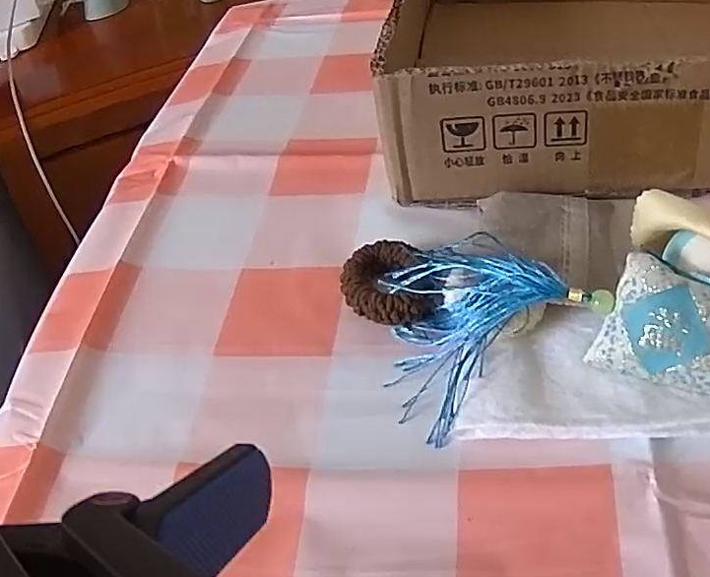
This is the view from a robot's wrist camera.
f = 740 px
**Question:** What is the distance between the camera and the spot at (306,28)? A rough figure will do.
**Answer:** I'd estimate 56 cm.

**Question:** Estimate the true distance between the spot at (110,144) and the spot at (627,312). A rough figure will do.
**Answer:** My estimate is 60 cm.

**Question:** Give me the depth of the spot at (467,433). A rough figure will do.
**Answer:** It's roughly 27 cm from the lens.

